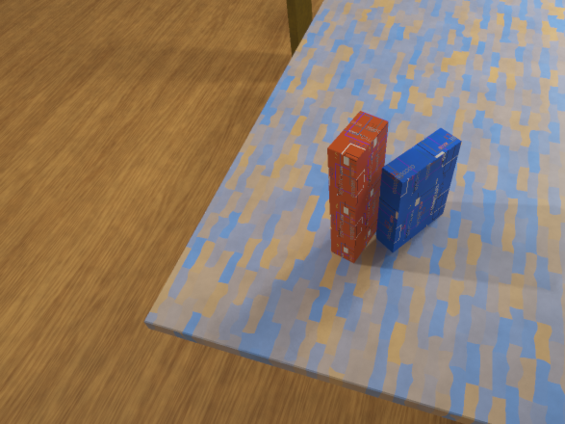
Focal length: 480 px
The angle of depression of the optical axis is 52°.
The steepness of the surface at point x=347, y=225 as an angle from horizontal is 90°.
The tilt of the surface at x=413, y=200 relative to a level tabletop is 90°.
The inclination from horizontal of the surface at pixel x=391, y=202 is 90°.
